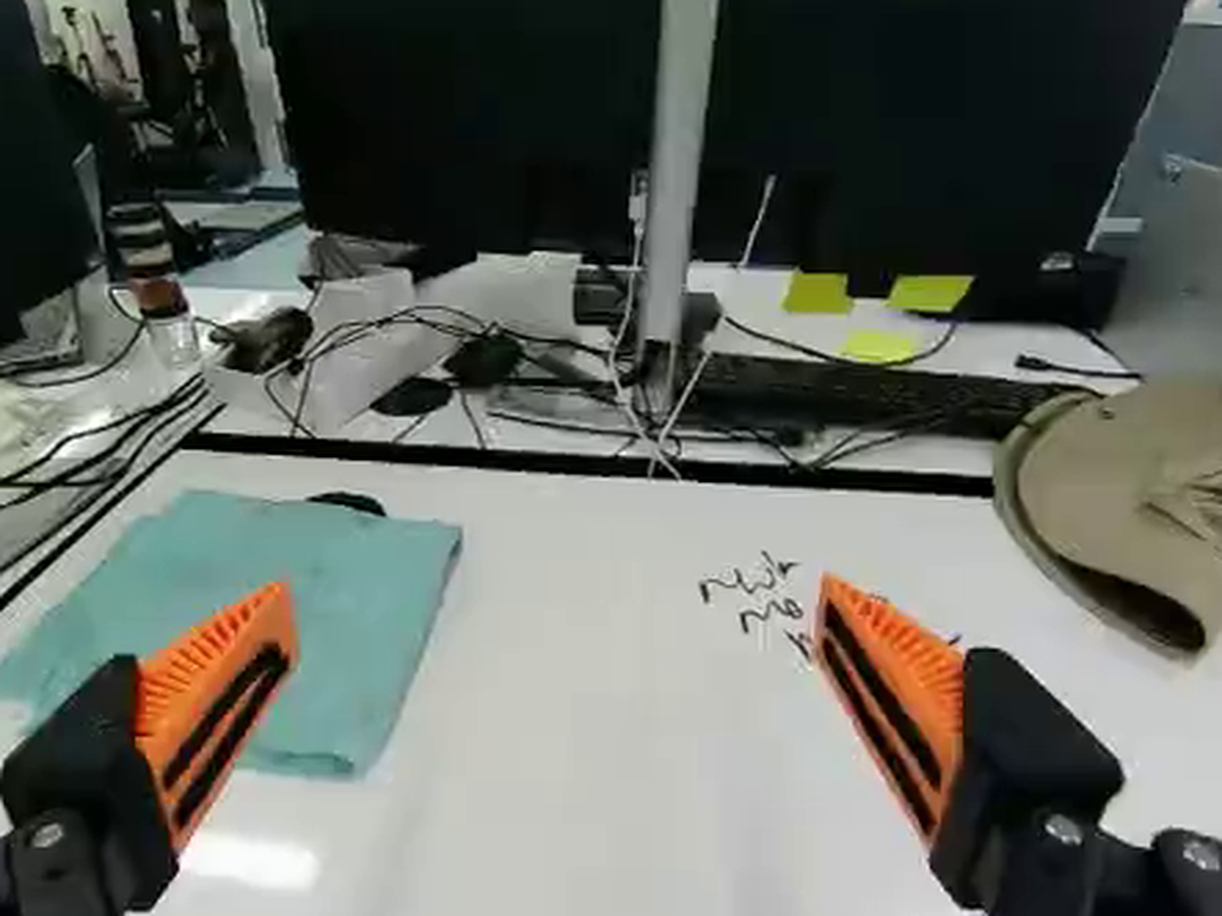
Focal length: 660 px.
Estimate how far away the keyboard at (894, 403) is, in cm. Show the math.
Physical size ≈ 31.2 cm
Edge pixels: (696, 387), (1025, 414)
Size in the image = √((1025 - 696)² + (414 - 387)²) = 330 px
Distance = focal length × physical size / size in the image = 660 × 31.2 / 330 = 62.4 cm
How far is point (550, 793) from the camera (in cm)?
34.2
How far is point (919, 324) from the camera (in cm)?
88.1
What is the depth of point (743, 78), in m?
0.559
